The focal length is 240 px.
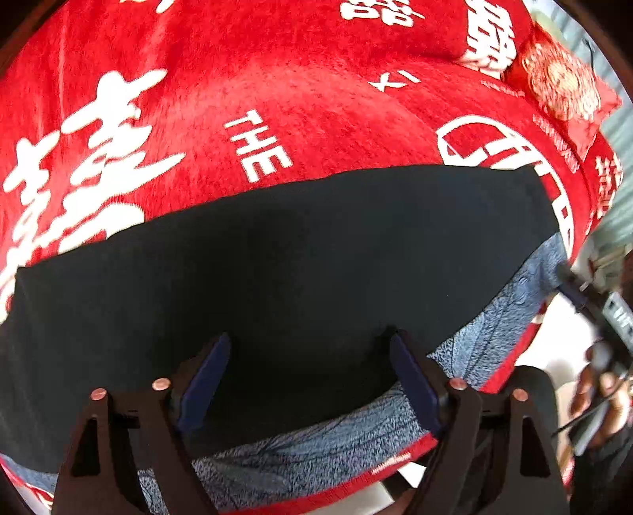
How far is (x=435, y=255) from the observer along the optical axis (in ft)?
0.41

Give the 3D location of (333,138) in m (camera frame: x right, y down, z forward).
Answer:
(0.019, -0.109, 0.181)

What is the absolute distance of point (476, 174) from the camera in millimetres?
151

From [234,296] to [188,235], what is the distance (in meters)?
0.04

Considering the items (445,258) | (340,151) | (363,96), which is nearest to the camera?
(445,258)

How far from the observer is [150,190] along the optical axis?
0.15m

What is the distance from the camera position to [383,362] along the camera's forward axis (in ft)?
0.36

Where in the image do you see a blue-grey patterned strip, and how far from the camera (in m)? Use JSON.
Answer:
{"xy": [300, 451], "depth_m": 0.095}

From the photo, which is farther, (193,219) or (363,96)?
(363,96)

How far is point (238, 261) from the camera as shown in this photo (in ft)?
0.37

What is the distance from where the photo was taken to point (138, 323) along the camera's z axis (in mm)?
98

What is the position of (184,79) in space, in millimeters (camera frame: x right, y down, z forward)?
(-161, -242, 208)

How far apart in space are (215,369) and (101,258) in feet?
0.32

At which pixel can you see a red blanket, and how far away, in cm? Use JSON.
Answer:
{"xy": [277, 99], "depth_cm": 20.9}

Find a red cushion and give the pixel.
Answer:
(561, 79)

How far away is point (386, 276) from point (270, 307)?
5.9 centimetres

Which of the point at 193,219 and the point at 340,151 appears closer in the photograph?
the point at 193,219

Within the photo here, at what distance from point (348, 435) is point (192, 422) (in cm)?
7.6

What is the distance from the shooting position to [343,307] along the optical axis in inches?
4.48

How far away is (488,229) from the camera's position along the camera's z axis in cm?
14.0

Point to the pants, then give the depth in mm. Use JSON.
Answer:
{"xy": [300, 261], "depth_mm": 116}
